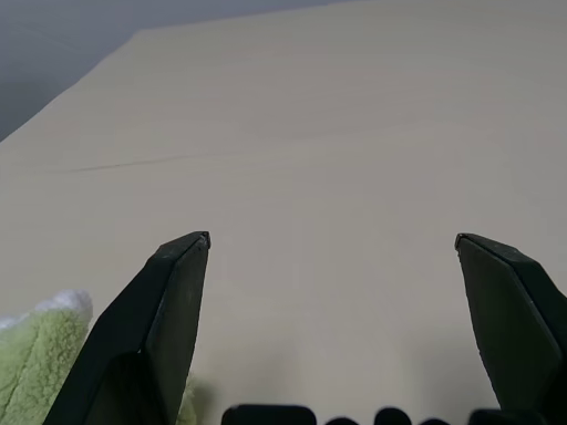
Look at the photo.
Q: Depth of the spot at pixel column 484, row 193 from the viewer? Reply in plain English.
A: Somewhere near 26.4 centimetres.
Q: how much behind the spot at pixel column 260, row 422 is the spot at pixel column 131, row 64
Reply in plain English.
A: Close to 62.4 centimetres.
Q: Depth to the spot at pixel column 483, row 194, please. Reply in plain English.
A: Estimated at 26.3 centimetres.
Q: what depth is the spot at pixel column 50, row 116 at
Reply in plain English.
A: 53.1 centimetres or so.
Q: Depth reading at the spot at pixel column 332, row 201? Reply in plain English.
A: The spot at pixel column 332, row 201 sits about 28.2 centimetres away.
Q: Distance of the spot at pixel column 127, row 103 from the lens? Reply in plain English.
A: Depth: 52.2 centimetres.
